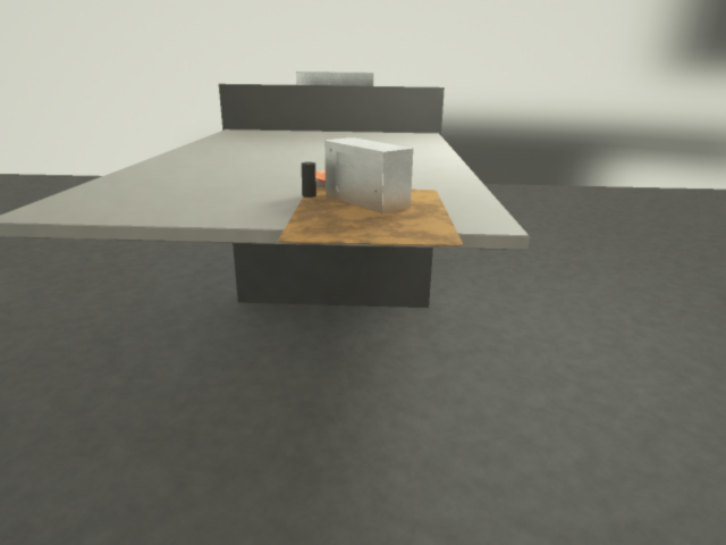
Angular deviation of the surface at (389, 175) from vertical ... 0°
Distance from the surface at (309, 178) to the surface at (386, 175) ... 0.208 meters
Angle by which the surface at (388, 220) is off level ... 0°
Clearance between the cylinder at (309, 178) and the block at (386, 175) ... 0.021 meters
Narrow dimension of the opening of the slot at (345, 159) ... 0.025 meters
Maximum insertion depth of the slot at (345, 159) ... 0.005 meters
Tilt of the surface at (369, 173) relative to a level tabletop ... 90°
